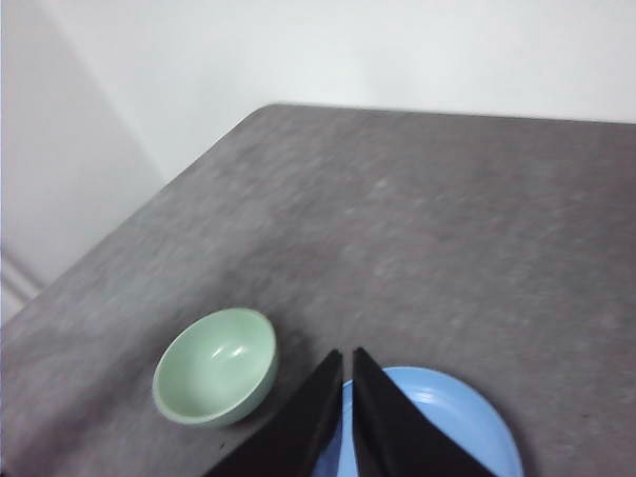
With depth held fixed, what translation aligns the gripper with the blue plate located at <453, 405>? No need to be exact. right 10cm, down 22cm
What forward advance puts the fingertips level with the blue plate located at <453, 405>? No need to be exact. 25cm
